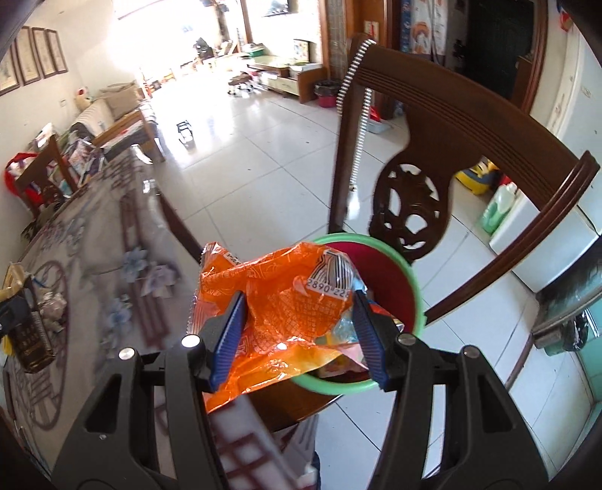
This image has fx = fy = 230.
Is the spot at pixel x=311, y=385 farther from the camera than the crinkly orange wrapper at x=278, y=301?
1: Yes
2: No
1: Yes
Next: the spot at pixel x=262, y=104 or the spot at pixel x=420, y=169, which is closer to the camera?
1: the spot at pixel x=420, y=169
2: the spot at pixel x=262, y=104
1: the spot at pixel x=420, y=169
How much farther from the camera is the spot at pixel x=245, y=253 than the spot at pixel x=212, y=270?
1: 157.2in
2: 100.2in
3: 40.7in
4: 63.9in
3: 40.7in
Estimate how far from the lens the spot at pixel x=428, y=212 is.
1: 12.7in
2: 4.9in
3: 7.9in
1: 12.7in
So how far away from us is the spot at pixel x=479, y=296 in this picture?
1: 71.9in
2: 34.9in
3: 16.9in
2: 34.9in
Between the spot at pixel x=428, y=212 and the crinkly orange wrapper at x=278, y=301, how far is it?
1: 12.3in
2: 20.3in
1: 12.3in
